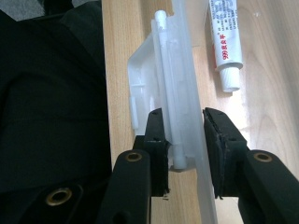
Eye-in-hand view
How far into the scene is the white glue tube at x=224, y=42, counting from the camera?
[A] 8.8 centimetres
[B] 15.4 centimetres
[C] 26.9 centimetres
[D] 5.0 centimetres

B

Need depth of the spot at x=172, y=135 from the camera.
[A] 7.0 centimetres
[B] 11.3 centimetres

A

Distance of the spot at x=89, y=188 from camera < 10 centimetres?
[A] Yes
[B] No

A

